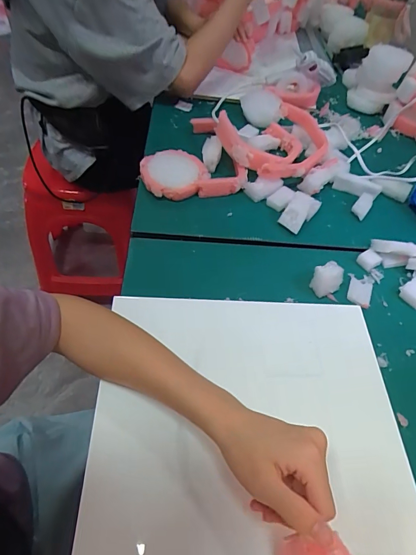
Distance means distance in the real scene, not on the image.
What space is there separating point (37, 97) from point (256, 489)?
2.605 ft

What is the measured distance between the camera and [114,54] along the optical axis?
62.7cm

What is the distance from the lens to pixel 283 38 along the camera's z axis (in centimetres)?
93.6

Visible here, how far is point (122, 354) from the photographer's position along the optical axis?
0.330 metres

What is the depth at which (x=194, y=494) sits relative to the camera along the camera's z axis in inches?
12.41

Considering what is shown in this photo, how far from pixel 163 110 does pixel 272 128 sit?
0.223m

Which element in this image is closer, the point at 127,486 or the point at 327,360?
the point at 127,486

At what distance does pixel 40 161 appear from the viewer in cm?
89.4

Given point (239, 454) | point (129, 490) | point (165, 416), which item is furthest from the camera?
point (165, 416)

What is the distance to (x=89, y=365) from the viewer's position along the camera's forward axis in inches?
13.48

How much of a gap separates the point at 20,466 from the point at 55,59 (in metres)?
0.690

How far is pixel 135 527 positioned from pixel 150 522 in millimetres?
13

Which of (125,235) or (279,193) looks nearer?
(279,193)

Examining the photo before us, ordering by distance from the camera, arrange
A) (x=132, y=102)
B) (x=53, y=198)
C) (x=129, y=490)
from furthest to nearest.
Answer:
(x=53, y=198)
(x=132, y=102)
(x=129, y=490)

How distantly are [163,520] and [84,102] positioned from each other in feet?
2.392

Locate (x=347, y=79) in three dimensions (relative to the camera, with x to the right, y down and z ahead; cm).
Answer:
(30.7, -43.4, 80.6)

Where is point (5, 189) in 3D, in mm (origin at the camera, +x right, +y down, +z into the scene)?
(-858, -372, 1556)

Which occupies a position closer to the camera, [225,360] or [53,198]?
[225,360]

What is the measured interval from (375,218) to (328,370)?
0.907 feet

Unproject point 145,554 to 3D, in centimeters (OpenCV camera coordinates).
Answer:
(-5.0, 22.1, 29.2)

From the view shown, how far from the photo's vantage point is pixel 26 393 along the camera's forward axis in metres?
1.070

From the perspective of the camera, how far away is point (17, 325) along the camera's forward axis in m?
0.308

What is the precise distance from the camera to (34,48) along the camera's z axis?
2.278 feet
